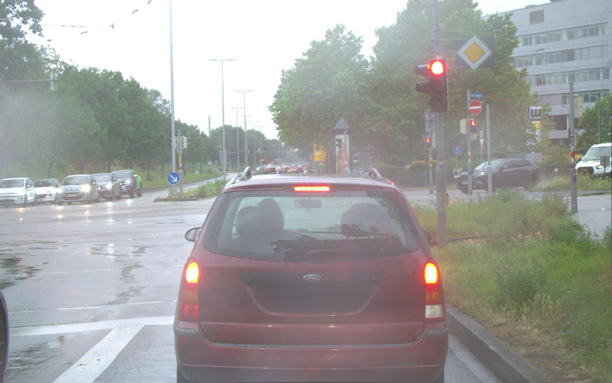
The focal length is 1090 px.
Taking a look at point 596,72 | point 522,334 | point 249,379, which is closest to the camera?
point 249,379

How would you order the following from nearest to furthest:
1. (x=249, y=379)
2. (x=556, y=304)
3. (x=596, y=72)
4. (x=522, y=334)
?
(x=249, y=379), (x=596, y=72), (x=522, y=334), (x=556, y=304)

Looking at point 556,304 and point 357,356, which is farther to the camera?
point 556,304

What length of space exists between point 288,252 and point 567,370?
2.54 metres

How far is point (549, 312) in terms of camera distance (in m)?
9.35

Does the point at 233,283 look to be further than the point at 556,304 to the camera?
No

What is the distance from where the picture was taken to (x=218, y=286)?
6123mm

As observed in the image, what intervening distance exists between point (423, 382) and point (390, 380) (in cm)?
19

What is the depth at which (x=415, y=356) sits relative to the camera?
6.06 meters

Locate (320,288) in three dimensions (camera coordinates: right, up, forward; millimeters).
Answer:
(94, -558, 6102)

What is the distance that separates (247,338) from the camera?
20.0 ft

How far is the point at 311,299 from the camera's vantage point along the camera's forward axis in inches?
239

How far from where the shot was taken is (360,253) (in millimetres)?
6176

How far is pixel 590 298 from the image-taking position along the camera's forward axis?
9.85 metres

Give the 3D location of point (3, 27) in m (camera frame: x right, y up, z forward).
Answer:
(-18.00, 9.54, 65.43)

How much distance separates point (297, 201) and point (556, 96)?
1974 millimetres

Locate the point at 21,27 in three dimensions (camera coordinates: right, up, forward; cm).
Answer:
(-1692, 955, 6549)

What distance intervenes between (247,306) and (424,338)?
1008 mm

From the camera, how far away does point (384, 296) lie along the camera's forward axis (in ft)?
19.9

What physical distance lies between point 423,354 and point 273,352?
2.74 feet

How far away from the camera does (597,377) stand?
723 cm

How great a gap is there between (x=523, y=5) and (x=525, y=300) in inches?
137

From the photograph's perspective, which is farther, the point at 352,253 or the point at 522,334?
the point at 522,334
